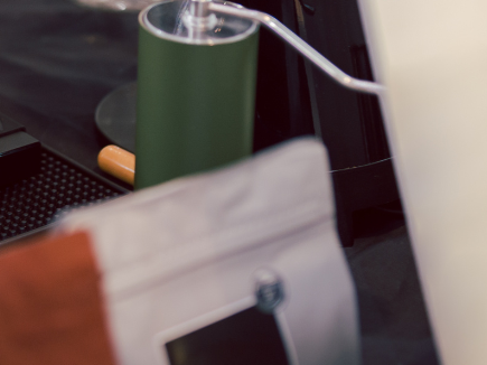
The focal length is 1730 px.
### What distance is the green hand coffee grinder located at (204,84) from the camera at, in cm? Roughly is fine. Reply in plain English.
In this image, the depth of the green hand coffee grinder located at (204,84) is roughly 79 centimeters.

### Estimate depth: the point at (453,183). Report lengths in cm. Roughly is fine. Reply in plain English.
The point at (453,183) lies at roughly 70 centimeters from the camera.

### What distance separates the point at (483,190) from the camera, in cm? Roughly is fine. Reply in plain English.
The point at (483,190) appears at a camera distance of 70 centimeters.

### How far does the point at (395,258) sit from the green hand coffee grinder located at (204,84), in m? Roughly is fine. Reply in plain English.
In the real scene, the green hand coffee grinder located at (204,84) and the point at (395,258) are separated by 0.17 meters, point to point.

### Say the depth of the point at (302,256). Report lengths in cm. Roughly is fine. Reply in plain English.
From the lens, the point at (302,256) is about 72 centimeters away.

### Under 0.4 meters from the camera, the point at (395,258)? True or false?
False

